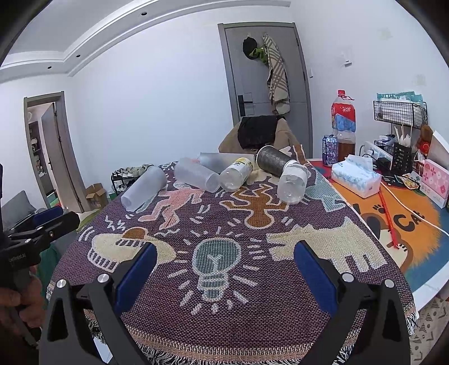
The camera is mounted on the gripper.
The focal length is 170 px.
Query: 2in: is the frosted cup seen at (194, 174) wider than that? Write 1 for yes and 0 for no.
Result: 1
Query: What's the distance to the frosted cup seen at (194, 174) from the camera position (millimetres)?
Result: Roughly 500mm from the viewpoint.
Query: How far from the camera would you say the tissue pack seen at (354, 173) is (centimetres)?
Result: Estimated at 35.7cm.
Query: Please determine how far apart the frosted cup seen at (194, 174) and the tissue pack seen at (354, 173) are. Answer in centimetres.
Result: roughly 45.5cm
